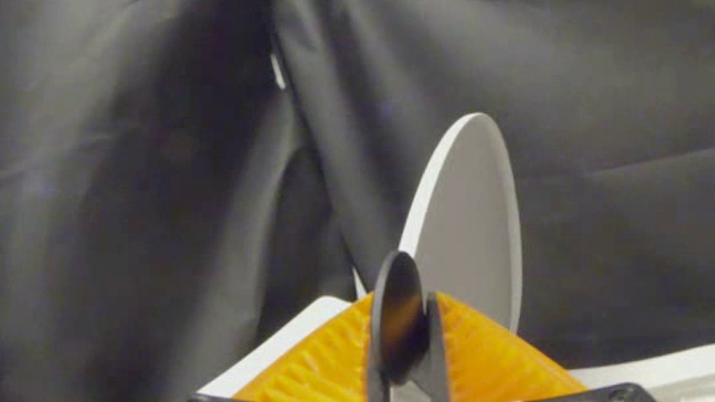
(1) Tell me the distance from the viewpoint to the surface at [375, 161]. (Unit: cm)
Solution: 59.3 centimetres
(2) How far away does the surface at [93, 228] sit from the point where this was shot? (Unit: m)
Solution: 0.365 metres
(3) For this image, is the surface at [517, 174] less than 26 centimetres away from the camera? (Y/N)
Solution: N
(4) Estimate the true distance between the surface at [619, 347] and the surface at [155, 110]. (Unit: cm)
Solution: 71.6 centimetres
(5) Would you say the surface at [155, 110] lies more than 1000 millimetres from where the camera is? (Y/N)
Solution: N
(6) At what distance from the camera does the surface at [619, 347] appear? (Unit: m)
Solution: 0.517 metres
